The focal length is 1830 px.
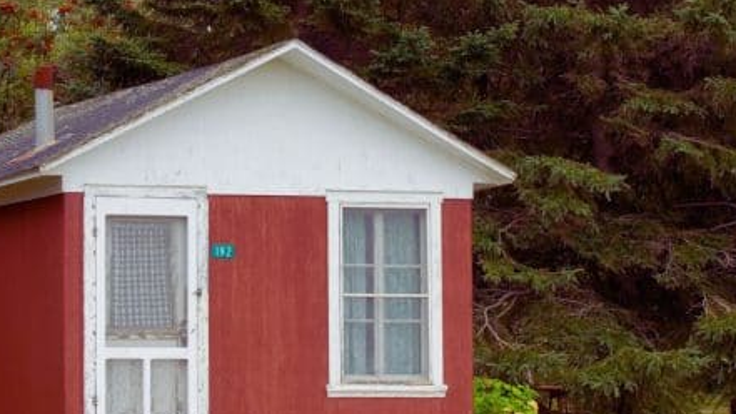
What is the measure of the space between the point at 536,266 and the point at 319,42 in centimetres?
432

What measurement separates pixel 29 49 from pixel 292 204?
59.9ft

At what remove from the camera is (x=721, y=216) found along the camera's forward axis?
80.5 ft

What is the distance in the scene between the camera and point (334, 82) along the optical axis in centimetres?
1663

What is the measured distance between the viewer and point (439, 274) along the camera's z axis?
1693cm

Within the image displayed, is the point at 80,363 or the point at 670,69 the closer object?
the point at 80,363

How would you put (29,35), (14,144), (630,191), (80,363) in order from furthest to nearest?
(29,35) → (630,191) → (14,144) → (80,363)

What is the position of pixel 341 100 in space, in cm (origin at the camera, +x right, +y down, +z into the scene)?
(-24, -97, 1677)

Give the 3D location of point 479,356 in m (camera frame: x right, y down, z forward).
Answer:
(1.29, 1.72, 21.07)

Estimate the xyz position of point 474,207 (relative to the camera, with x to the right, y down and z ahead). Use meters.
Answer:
(1.37, 0.01, 23.44)

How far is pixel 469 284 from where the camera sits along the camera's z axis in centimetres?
1715

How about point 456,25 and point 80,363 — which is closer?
point 80,363

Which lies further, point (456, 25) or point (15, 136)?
point (456, 25)

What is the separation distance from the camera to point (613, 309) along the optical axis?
22984 millimetres

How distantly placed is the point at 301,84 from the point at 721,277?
8.68 meters

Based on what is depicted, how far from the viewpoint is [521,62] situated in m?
24.1

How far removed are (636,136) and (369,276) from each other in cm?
692

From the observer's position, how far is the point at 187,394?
1611 centimetres

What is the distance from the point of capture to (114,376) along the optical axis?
15.9 metres

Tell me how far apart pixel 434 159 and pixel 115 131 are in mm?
3085

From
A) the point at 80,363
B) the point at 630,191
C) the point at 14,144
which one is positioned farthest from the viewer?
the point at 630,191

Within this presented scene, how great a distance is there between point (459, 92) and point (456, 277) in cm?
718

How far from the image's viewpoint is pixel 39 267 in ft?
53.4
